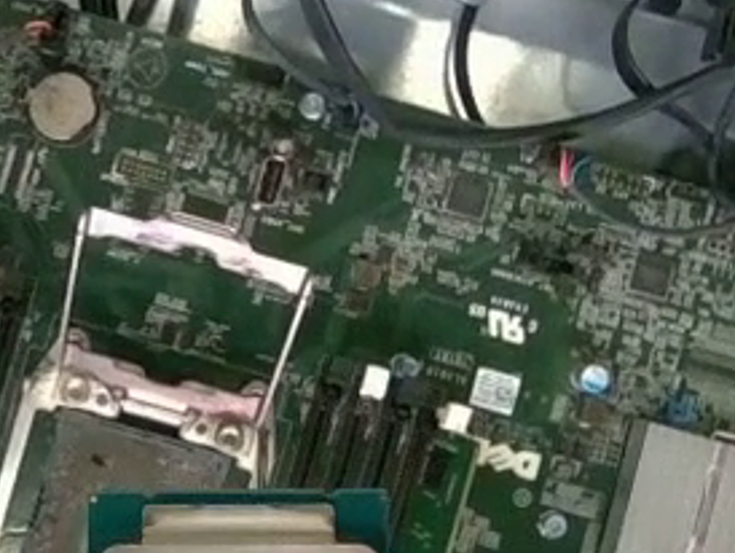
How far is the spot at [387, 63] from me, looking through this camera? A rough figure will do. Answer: about 336 mm
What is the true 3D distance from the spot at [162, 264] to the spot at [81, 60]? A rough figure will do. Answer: about 66 mm
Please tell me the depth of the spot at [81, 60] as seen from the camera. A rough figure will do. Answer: about 307 mm
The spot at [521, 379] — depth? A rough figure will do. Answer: about 325 mm
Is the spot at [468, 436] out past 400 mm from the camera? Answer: no
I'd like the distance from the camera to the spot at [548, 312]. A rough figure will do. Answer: about 327 mm
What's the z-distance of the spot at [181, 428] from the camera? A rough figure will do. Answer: about 304 mm
